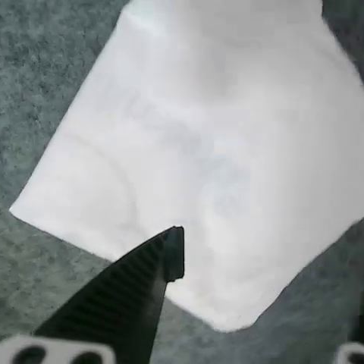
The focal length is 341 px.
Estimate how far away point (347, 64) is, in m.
0.17
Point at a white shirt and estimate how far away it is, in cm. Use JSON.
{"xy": [217, 168], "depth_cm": 19.5}
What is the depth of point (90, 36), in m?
0.17
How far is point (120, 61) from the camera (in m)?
0.18
